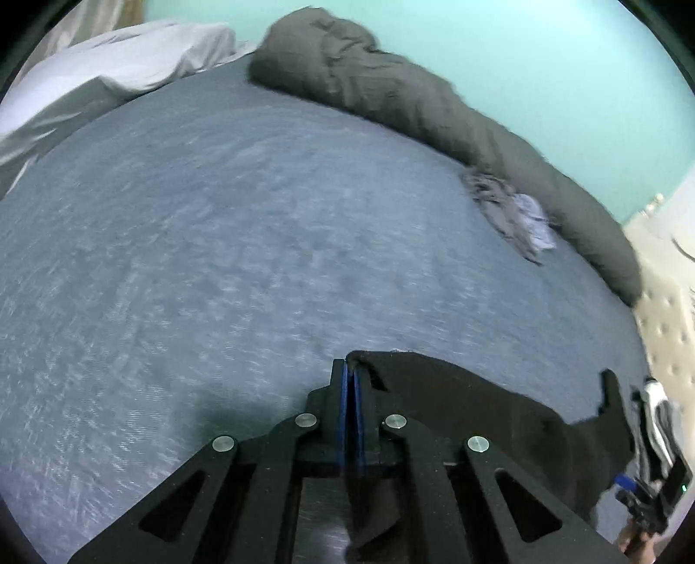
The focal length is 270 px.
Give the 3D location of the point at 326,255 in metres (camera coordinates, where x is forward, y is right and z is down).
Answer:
(0.280, -0.022, -0.042)

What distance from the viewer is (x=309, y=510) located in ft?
0.456

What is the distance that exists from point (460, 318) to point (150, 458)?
340mm

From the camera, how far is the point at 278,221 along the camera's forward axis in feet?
0.920

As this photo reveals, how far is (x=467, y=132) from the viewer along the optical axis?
0.523 m

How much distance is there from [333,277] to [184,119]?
40.5 cm

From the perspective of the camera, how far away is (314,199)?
32.3 cm

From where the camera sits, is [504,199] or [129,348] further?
[504,199]

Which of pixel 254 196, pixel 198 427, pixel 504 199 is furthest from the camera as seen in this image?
pixel 504 199

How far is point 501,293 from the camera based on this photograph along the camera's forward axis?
36.7 centimetres

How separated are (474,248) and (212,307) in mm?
386

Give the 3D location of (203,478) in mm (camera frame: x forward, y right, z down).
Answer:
(51, -39, 49)

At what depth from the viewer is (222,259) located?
22.8cm

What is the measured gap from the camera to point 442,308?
0.990 ft

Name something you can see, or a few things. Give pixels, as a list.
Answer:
- cream tufted headboard (664, 313)

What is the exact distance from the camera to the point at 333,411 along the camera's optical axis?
0.082 meters

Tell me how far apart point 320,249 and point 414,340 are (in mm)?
136
